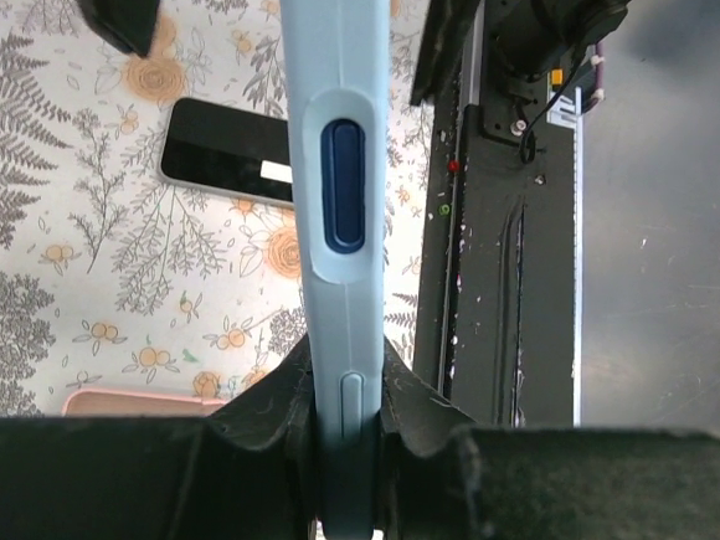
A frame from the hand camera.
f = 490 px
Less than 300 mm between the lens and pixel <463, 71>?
No.
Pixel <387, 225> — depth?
~406 mm.
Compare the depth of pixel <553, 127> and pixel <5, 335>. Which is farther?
Pixel <553, 127>.
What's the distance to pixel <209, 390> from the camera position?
~335 mm.
